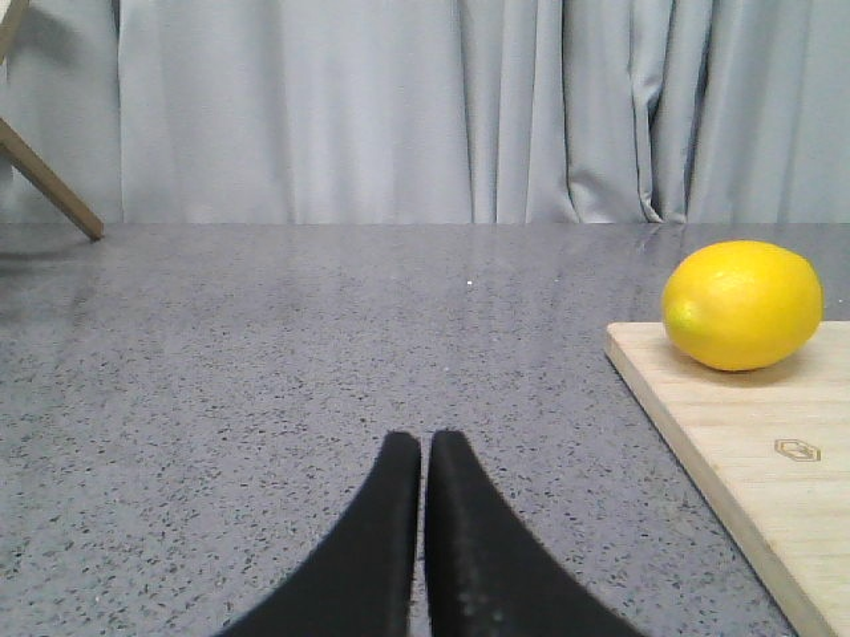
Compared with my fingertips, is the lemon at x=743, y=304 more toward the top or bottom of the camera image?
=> top
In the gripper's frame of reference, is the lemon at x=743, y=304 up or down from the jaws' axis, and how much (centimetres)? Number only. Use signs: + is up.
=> -3.9
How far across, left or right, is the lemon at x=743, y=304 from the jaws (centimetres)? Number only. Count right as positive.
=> 14.8
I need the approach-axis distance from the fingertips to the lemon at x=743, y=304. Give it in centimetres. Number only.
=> 18.1
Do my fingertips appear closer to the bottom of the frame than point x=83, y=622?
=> no
